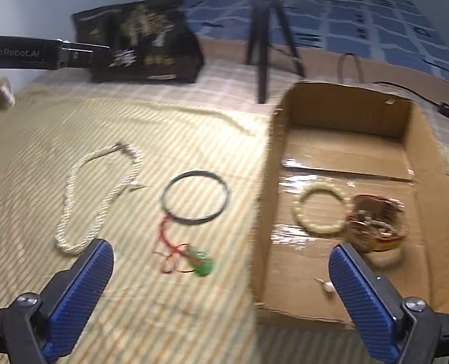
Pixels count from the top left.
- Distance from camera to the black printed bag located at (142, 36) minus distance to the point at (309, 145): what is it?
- 0.095 m.
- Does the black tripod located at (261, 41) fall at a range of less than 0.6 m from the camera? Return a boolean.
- True
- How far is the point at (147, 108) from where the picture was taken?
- 0.413 m.
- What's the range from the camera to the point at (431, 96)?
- 0.397 m.
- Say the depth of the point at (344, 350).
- 0.182 m.
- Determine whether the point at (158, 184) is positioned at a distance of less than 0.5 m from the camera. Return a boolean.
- True
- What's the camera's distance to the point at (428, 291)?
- 0.193 m.
